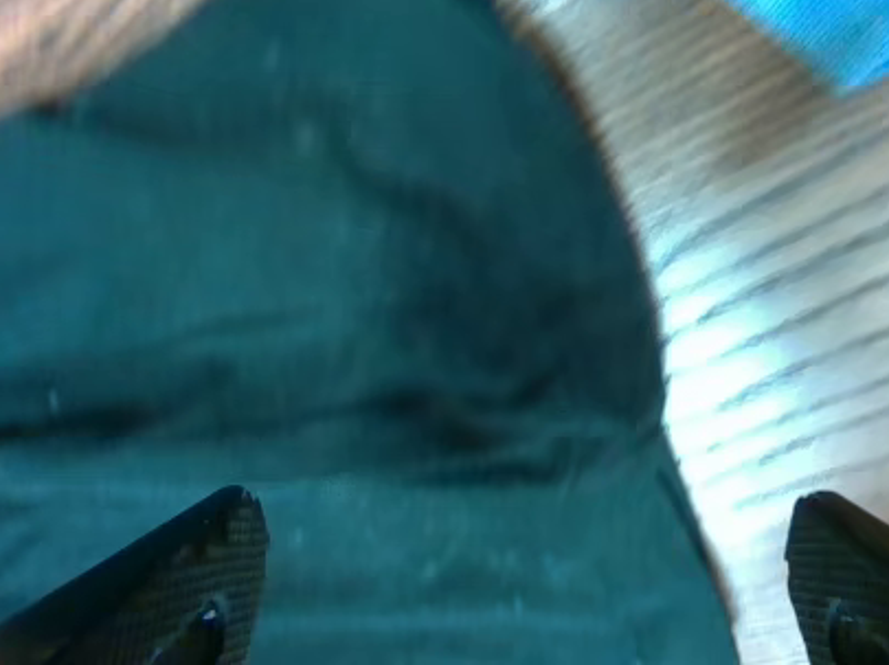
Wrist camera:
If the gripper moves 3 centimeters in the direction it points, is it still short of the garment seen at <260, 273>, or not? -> yes
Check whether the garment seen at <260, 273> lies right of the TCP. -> no
